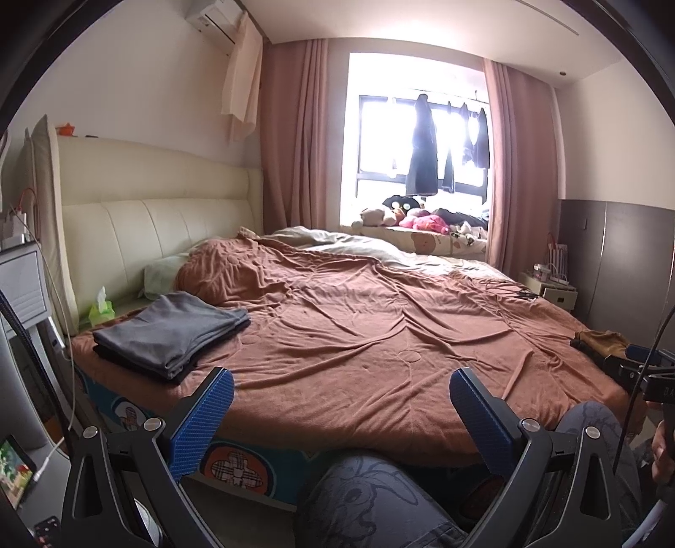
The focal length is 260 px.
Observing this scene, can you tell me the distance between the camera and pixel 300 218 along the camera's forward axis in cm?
206.0

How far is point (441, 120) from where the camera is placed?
2127 millimetres

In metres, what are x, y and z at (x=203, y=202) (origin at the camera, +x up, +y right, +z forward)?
(0.550, -0.816, 1.353)

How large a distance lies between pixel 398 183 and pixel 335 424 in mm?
2695

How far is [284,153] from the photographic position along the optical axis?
1.907 meters

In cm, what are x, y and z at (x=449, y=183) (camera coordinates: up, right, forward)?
(112.8, 113.4, 230.4)

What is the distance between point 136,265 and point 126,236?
0.132m

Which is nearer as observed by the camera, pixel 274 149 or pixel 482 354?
pixel 482 354

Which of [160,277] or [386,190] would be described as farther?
[386,190]

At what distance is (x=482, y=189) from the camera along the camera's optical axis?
2.623m

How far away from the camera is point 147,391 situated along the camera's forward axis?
0.411 metres

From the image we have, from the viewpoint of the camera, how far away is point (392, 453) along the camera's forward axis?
1.234 feet

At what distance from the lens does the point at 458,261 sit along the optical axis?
191.6cm

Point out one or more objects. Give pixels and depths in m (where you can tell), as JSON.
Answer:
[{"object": "brown blanket", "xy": [371, 329], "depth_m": 0.810}, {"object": "tissue box", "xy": [101, 311]}]

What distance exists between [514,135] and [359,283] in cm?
195.7

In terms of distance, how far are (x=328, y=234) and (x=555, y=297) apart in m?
1.873

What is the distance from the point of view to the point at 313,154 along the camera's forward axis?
1889mm

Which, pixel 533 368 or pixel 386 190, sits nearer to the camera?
pixel 533 368
